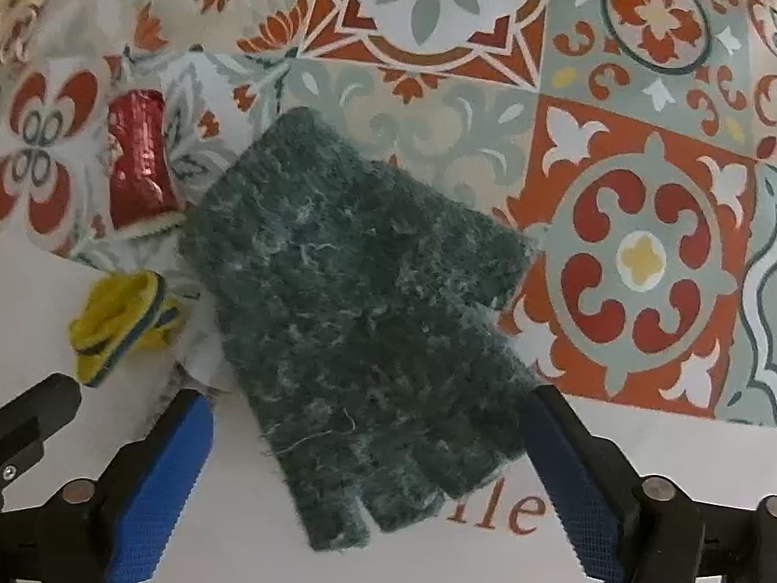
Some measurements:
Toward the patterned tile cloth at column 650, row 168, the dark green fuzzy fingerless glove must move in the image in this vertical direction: up.
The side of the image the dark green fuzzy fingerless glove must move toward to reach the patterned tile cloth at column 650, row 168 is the right.
